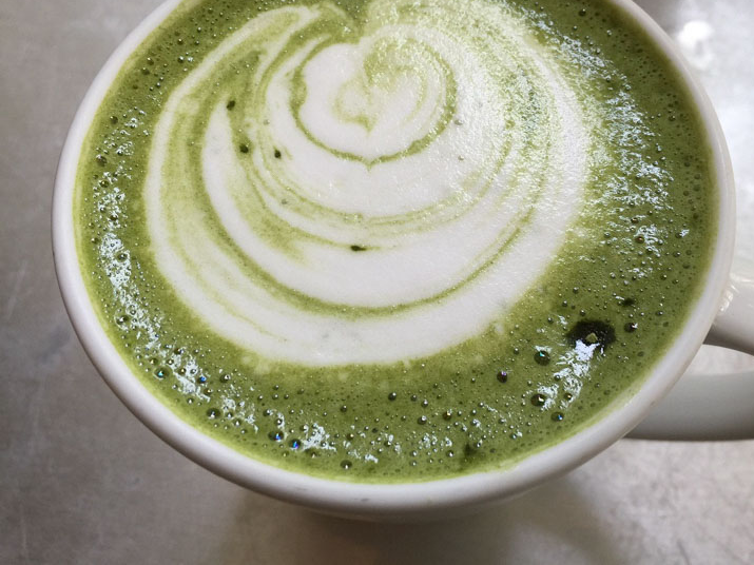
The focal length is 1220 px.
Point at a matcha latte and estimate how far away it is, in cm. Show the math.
Location: (394, 208)
Endpoints: (78, 223), (716, 192)
Size in the image = √((716 - 78)² + (223 - 192)²) = 639 px
True size ≈ 10.3 cm
Distance from the camera = focal length · true size / size in the image = 1220 · 10.3 / 639 = 19.7 cm
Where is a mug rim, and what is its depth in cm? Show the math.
Location: (388, 492)
Endpoints: (61, 292), (726, 276)
Size in the image = √((726 - 61)² + (292 - 276)²) = 665 px
True size ≈ 9.6 cm
Distance from the camera = focal length · true size / size in the image = 1220 · 9.6 / 665 = 17.6 cm
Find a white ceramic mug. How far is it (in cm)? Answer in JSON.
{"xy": [635, 411], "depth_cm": 17.4}
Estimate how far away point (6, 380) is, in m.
0.249
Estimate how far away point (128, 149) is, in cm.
20.3
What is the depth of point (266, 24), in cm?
22.0
